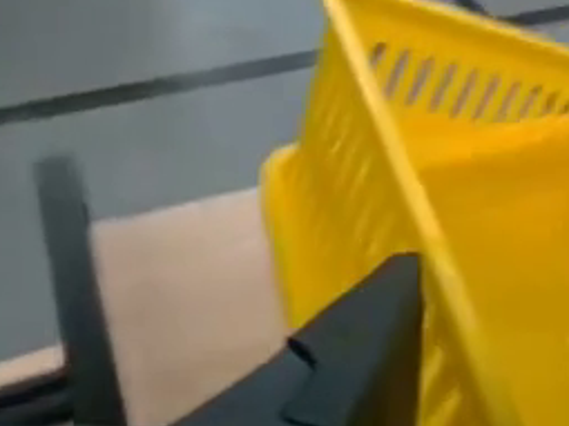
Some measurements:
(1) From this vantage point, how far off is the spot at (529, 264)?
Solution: 7.6 inches
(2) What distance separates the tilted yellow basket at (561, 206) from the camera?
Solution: 7.9 inches
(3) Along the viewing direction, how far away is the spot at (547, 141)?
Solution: 8.2 inches
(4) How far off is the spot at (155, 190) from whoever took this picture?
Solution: 66.3 inches
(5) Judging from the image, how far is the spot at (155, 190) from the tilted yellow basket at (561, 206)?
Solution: 60.0 inches
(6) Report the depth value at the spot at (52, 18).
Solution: 84.6 inches
